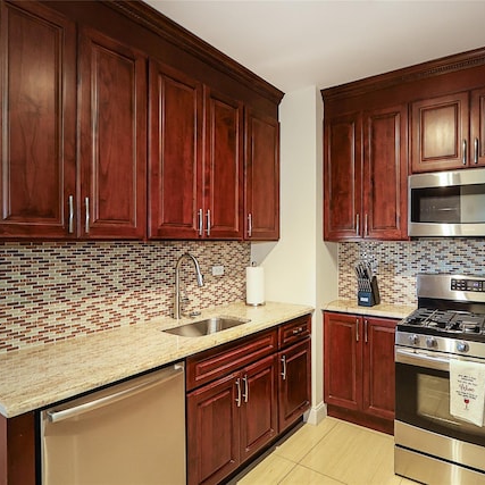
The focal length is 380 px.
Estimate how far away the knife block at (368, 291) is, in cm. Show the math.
Edges: (372, 276), (372, 306)
Real size ≈ 23.1 cm
Size in pixels = 306 - 276 = 30 px
Depth = focal length * real size / size in pixels = 380 * 23.1 / 30 = 292.6 cm
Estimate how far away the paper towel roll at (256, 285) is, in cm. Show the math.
Edges: (254, 265), (255, 306)
Real size ≈ 31.6 cm
Size in pixels = sqrt((255 - 254)^2 + (306 - 265)^2) = 41 px
Depth = focal length * real size / size in pixels = 380 * 31.6 / 41 = 292.9 cm
